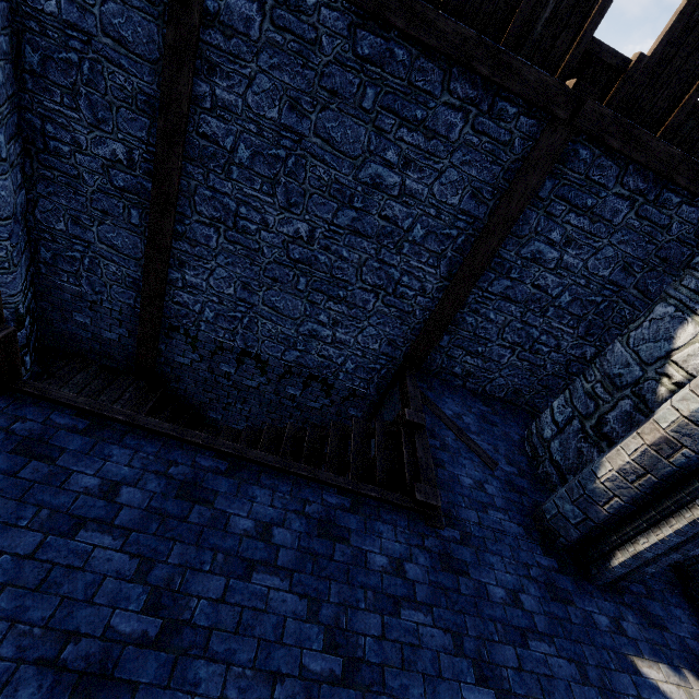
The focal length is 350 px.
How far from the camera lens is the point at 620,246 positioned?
19.1 feet

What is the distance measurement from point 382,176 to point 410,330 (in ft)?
9.19

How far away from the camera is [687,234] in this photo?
18.6ft

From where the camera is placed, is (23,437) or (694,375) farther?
(694,375)

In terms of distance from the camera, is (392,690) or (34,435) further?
(34,435)

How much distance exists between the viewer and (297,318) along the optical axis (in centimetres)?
684

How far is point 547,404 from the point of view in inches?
303

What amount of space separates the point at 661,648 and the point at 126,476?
6.53 m

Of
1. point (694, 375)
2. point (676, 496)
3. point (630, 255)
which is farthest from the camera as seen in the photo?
point (630, 255)

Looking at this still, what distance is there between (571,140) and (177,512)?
22.7ft

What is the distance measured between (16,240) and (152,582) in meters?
5.38

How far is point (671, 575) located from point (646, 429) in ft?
10.5

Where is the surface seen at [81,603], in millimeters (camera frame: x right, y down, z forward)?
(-1997, 1892, 2604)

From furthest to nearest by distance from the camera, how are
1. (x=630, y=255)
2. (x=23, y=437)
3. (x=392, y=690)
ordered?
1. (x=630, y=255)
2. (x=23, y=437)
3. (x=392, y=690)

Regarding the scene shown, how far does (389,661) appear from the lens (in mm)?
3074

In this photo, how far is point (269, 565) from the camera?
10.8 feet

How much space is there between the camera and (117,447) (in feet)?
11.9

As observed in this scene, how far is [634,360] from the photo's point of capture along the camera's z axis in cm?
520

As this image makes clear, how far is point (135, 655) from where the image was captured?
2500 mm

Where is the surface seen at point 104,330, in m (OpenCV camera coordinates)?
(-5.05, -0.39, 7.20)

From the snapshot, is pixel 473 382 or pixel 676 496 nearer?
pixel 676 496

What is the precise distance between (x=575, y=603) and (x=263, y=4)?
845 cm

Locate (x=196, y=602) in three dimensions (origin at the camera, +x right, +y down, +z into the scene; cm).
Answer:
(-126, 208, 287)
